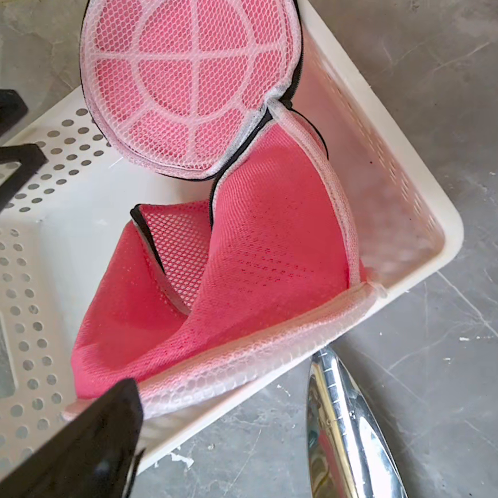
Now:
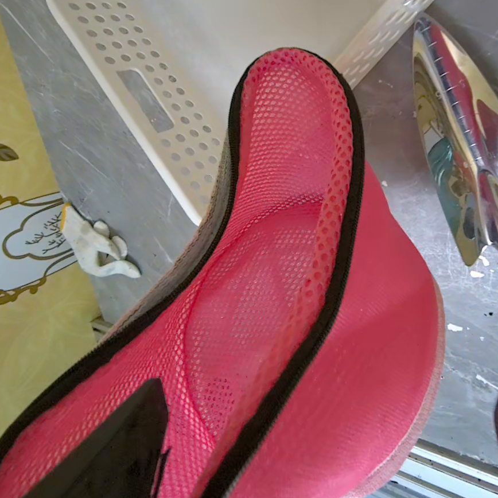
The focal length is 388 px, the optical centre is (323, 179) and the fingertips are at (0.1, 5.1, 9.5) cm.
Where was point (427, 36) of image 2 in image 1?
[324, 362]
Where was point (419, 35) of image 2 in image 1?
[317, 360]
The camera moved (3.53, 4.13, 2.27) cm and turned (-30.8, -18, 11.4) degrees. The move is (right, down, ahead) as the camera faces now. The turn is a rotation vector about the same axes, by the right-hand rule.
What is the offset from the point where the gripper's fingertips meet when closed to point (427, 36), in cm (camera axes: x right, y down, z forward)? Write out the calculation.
Same point in image 1: (324, 362)
Lens distortion: small, but non-square pixels can throw off triangulation
Depth ≈ 25.5 cm
Right of the camera ≈ 6.8 cm
Down from the camera ≈ -8.8 cm
Offset = (right, down, depth) − fingertips = (6.8, -8.8, 25.5) − (0.1, 5.1, 9.5) = (6.7, -13.9, 16.0) cm
If I closed now, would that point be between the fingertips? no
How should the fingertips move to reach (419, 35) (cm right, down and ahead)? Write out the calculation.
Same point in image 1: (317, 360)
Lens distortion: small, but non-square pixels can throw off triangulation
Depth ≈ 26.0 cm
Right of the camera ≈ 6.4 cm
Down from the camera ≈ -9.0 cm
Offset = (right, down, depth) − fingertips = (6.4, -9.0, 26.0) − (0.1, 5.1, 9.5) = (6.3, -14.1, 16.5) cm
If I closed now, would that point be between the fingertips? no
